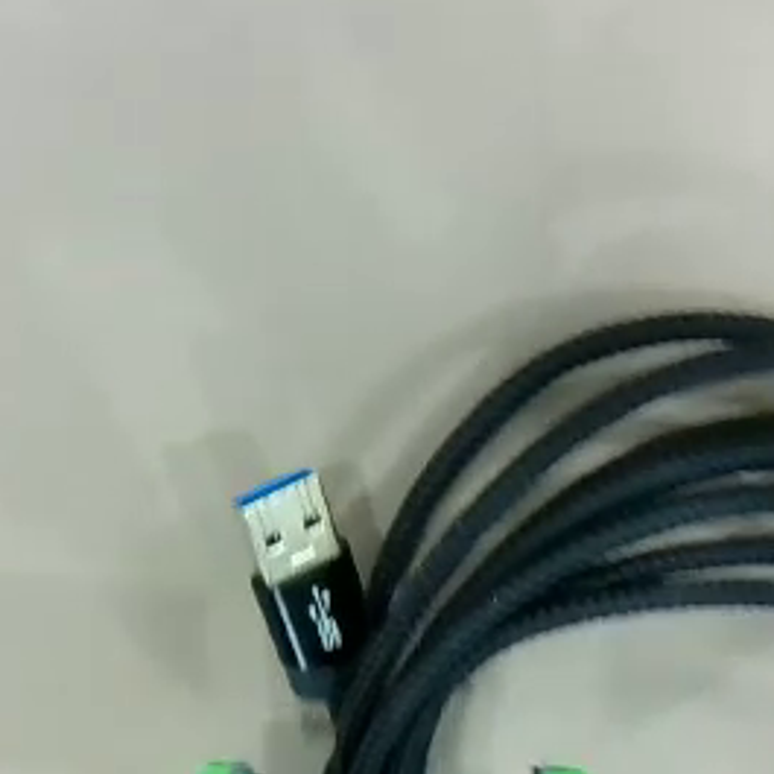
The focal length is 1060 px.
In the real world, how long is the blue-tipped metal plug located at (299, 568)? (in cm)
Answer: About 3.1 cm.
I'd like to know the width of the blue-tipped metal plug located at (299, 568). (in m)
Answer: About 0.015 m.
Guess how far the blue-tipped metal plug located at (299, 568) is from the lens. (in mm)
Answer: About 149 mm.
